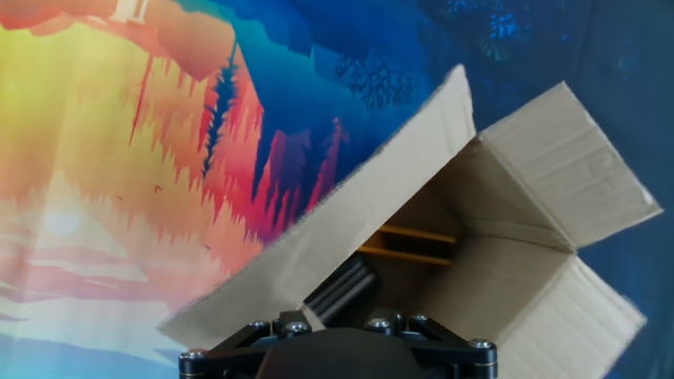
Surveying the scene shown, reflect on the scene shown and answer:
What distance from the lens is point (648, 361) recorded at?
0.529 metres

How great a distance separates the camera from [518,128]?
28.8 centimetres

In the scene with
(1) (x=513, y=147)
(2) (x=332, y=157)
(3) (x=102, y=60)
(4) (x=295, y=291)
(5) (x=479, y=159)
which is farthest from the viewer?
(2) (x=332, y=157)

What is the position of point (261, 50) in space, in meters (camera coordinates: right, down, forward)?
(-0.065, -0.120, 0.391)

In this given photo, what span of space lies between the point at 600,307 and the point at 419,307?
0.137 m

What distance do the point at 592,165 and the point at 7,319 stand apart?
1.342 feet

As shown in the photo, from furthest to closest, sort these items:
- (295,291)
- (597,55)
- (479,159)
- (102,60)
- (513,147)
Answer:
(597,55) → (102,60) → (479,159) → (513,147) → (295,291)

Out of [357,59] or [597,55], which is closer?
[357,59]

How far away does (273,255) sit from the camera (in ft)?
0.753

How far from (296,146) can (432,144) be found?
6.33 inches

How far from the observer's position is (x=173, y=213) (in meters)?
0.376

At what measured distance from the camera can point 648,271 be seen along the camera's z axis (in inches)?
20.63

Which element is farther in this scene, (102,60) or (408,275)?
(408,275)

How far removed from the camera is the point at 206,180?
0.382 meters

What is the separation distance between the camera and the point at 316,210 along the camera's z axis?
0.768 feet

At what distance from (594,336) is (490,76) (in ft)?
0.839

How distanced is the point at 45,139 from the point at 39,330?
140 mm

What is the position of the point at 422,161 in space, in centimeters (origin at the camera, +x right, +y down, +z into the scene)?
(4.7, -2.0, 27.2)

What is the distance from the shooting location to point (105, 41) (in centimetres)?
35.6

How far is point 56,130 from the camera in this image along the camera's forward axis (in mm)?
349

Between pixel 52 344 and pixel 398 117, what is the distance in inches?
13.04

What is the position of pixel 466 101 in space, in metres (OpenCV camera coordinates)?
(0.072, -0.054, 0.273)

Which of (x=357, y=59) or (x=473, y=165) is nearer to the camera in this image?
(x=473, y=165)
